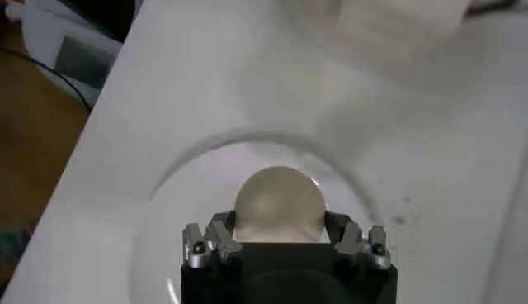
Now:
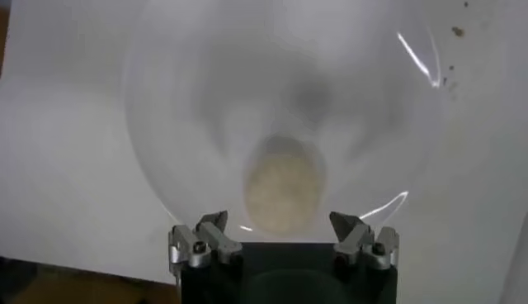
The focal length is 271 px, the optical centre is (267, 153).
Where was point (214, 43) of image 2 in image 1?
[205, 208]
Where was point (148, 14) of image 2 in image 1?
[161, 186]
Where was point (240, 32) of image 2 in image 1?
[226, 203]
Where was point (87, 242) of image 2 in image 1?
out of view
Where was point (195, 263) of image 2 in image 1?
on the gripper
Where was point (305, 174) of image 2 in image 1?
out of view
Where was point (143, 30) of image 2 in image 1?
[156, 196]
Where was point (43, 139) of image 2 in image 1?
[60, 257]
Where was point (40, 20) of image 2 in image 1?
[86, 171]
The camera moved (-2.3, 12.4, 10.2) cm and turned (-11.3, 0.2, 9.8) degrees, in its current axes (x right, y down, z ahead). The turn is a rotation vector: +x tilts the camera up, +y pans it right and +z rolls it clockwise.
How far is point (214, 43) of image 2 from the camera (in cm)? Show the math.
Same point in image 1: (205, 208)
Lens distortion: small
Corrected for the turn = (205, 208) rotated by (11.3, -0.2, -9.8) degrees = (211, 164)
Parallax in y = 164 - 43 = 121 px
Pixels from centre = 164 - 153 = 11 px
Depth = (focal length * move down - pixels from centre * move ahead) / parallax = (271 * 12.4 - 11 * 10.2) / 121 = (3360.4 - 112.2) / 121 = 3248.2 / 121 = 26.8 cm
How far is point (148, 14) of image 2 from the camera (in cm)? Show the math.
Same point in image 1: (161, 186)
Lens distortion: small
Corrected for the turn = (161, 186) rotated by (11.3, -0.2, -9.8) degrees = (164, 150)
Parallax in y = 150 - 14 = 136 px
Pixels from centre = 150 - 153 = -3 px
Depth = (focal length * move down - pixels from centre * move ahead) / parallax = (271 * 12.4 - (-3) * 10.2) / 136 = (3360.4 - (-30.6)) / 136 = 3391 / 136 = 24.9 cm
